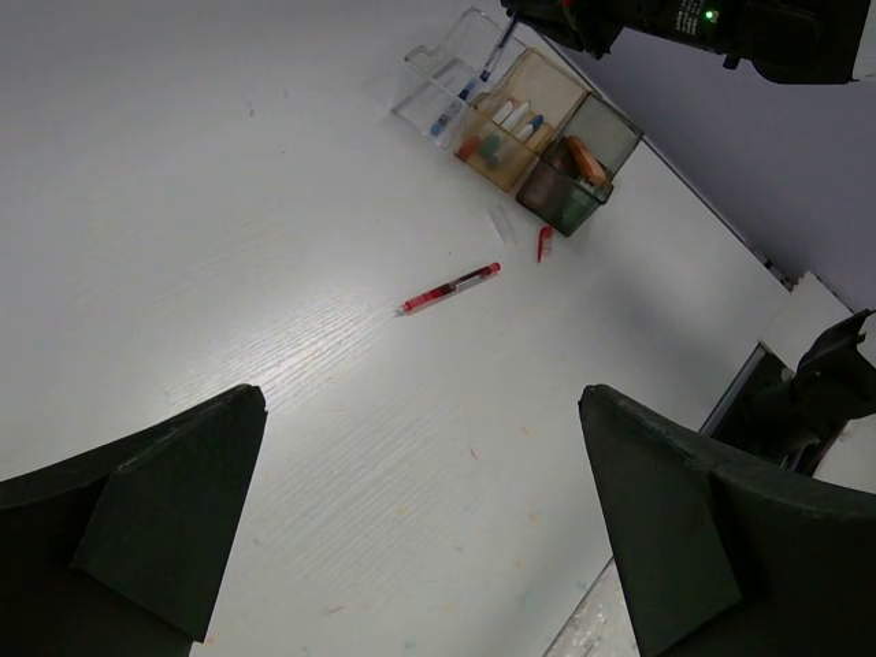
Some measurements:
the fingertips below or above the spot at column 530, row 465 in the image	Above.
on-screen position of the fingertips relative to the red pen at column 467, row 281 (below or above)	Below.
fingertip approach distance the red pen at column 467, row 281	27 centimetres.
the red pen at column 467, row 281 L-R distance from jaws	Right 3 centimetres.
